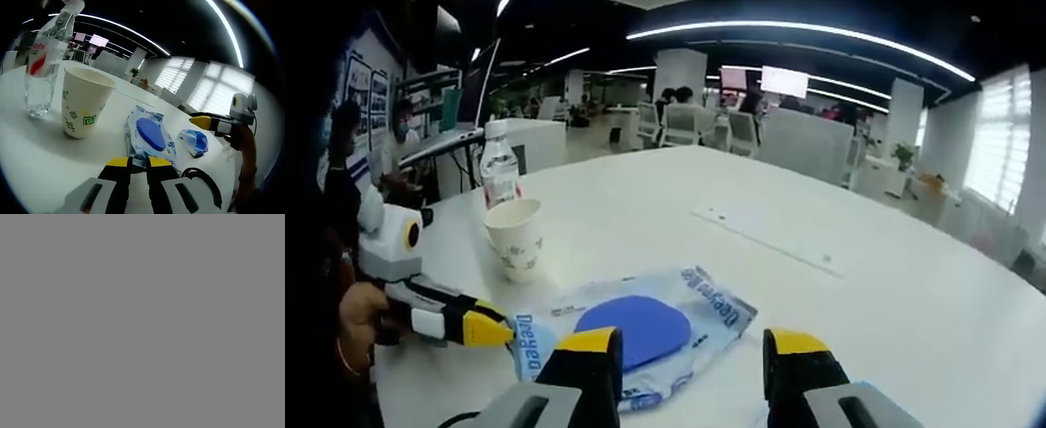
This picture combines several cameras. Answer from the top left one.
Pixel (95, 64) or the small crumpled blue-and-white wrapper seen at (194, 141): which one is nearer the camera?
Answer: The small crumpled blue-and-white wrapper seen at (194, 141).
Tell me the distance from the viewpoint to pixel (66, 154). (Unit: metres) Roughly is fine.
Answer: 0.08 metres.
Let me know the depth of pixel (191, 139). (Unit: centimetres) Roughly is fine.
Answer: 26 centimetres.
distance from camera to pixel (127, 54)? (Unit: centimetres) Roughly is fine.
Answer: 495 centimetres.
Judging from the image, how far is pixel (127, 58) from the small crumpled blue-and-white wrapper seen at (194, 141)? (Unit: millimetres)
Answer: 6050 millimetres.
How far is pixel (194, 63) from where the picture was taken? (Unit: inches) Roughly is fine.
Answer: 107 inches.
